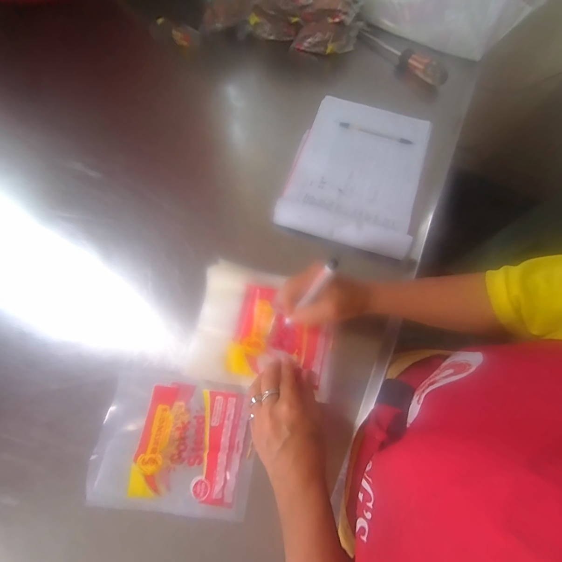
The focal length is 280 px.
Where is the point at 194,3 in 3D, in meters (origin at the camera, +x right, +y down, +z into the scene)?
(-0.220, -0.706, 0.707)

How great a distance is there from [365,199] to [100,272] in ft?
4.02

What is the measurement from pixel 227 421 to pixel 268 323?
13.3 cm

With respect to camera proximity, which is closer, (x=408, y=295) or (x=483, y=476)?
(x=483, y=476)

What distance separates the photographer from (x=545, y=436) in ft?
0.45

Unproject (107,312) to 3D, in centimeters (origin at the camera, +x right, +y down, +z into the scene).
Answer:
(-77.9, 14.3, 124.6)

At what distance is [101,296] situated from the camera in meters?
1.24

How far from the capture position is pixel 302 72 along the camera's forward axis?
2.215 ft

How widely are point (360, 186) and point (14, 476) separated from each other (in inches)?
24.59

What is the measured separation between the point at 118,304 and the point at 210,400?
1.16 meters

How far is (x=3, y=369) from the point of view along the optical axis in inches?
14.88

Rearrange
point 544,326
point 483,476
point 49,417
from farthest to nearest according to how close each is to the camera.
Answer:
point 49,417 > point 544,326 > point 483,476

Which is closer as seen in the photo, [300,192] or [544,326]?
[544,326]

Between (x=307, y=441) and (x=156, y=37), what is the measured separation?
2.862 feet

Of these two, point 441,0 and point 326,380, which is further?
point 441,0

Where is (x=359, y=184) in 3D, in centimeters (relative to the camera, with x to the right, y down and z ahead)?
(13.5, -16.6, 47.9)

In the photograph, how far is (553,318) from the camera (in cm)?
25.7

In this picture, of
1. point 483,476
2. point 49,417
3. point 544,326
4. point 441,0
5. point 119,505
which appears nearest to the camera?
point 483,476

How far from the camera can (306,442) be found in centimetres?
27.3

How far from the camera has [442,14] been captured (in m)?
0.59

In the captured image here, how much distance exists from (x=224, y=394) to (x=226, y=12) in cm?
81.5

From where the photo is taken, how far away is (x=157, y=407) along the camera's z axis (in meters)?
0.36

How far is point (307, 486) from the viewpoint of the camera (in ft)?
0.85
